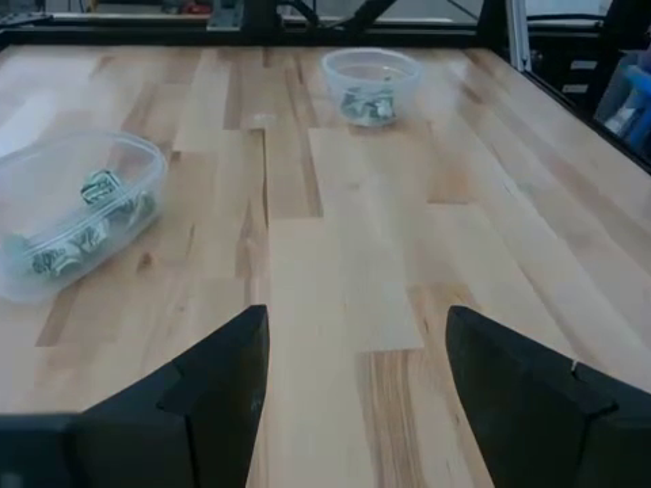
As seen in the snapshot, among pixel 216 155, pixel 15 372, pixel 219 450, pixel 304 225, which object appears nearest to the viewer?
pixel 219 450

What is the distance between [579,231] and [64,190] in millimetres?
385

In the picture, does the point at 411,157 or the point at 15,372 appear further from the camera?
the point at 411,157

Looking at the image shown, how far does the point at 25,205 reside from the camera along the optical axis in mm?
310

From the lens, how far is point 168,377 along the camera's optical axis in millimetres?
69

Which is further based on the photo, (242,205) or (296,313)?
(242,205)

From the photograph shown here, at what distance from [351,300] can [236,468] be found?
198 mm

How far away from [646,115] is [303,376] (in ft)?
1.49

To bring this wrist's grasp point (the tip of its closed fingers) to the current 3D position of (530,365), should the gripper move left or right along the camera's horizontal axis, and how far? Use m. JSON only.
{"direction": "right", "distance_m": 0.026}

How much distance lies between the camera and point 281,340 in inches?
9.91

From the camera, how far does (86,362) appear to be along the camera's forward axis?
0.24 m

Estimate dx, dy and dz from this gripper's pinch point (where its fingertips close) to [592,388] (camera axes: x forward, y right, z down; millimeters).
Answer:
(-44, 31, 1)

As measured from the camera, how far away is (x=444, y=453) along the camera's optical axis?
0.705 feet

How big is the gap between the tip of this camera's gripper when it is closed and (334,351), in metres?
0.14

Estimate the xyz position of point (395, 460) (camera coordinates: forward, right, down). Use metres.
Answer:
(0.211, 0.034, 0.105)

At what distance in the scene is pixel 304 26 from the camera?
2.126 feet

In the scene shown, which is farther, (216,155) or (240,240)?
(216,155)

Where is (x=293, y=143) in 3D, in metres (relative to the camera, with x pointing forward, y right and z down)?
(0.385, -0.028, -0.088)

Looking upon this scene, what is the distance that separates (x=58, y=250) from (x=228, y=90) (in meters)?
0.26

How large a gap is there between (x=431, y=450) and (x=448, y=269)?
12.1 centimetres

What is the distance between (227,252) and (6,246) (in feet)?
0.42

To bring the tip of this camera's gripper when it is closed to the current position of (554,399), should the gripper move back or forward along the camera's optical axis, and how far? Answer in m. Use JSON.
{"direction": "back", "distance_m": 0.044}

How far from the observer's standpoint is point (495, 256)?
1.001 feet

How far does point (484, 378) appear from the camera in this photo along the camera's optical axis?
0.09 m

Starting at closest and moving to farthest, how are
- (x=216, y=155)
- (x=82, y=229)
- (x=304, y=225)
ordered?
(x=82, y=229), (x=304, y=225), (x=216, y=155)

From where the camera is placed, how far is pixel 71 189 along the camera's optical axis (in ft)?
1.07

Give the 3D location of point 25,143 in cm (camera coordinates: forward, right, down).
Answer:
(38.4, -26.7, -9.0)
